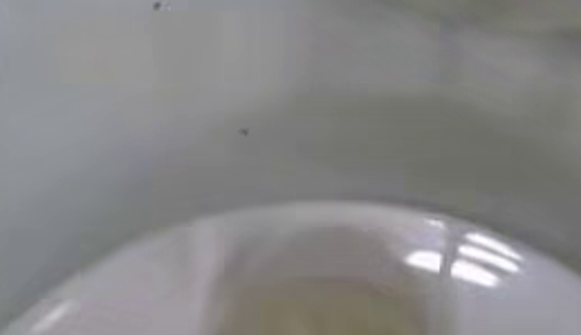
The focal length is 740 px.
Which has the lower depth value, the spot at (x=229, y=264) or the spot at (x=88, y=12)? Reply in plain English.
The spot at (x=229, y=264).
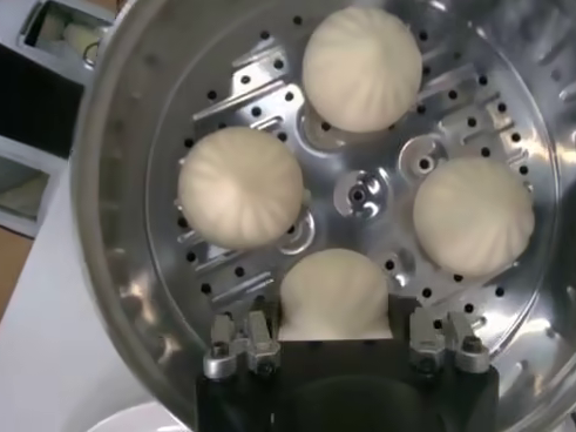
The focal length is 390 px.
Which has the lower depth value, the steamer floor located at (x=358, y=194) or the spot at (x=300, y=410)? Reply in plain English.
The spot at (x=300, y=410).
